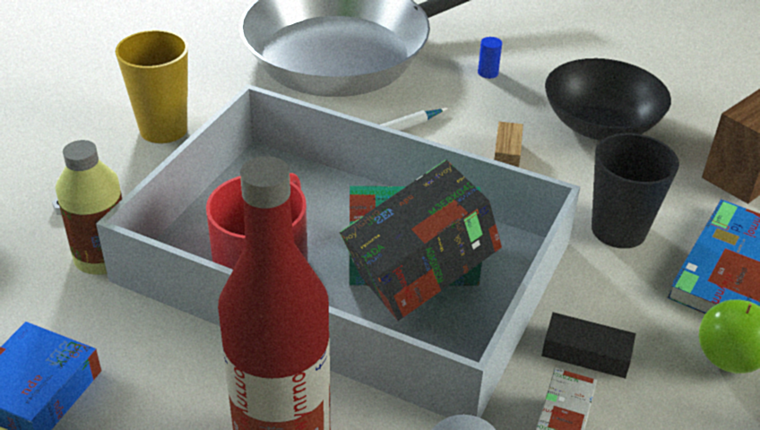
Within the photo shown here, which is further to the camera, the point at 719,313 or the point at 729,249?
the point at 729,249

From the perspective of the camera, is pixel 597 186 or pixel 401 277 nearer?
pixel 401 277

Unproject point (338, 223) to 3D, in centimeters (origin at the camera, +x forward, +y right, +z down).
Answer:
(101.0, -4.3, 0.9)

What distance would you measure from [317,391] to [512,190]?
1.207ft

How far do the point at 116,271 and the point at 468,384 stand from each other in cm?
35.8

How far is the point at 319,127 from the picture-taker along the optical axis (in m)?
1.053

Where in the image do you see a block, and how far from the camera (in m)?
(589, 345), 0.866 m

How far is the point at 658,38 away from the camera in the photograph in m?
1.312

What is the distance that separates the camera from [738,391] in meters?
0.861

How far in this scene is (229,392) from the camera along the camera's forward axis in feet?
2.333

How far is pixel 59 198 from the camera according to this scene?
2.945 feet

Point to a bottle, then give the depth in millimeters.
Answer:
(86, 202), 890 millimeters

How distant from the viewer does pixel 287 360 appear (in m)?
0.658

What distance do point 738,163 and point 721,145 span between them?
0.027 metres

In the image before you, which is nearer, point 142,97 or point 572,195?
point 572,195

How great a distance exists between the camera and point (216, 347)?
88.4cm

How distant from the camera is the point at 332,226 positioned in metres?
1.007

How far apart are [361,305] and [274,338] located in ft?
0.937

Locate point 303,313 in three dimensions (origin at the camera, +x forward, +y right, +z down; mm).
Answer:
(647, -51, 66)
